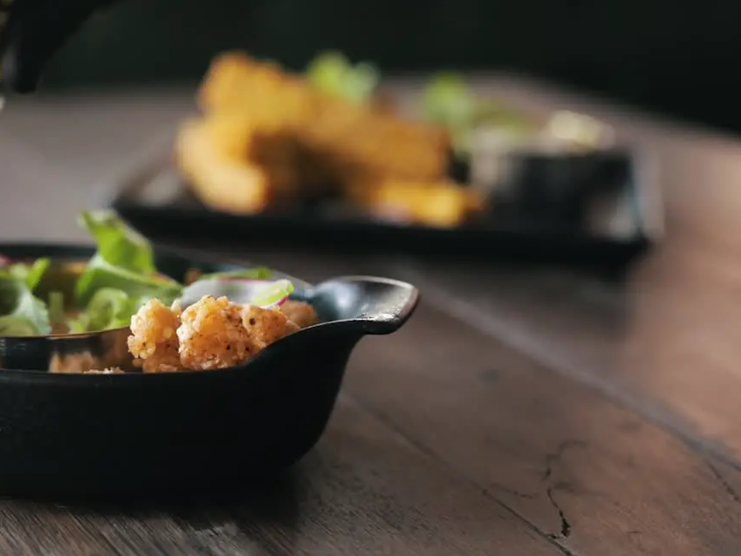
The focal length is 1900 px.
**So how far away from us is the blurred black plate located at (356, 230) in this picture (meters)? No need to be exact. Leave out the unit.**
0.85

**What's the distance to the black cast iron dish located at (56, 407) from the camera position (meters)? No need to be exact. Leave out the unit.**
0.54

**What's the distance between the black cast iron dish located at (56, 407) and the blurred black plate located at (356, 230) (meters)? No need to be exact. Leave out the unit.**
0.33

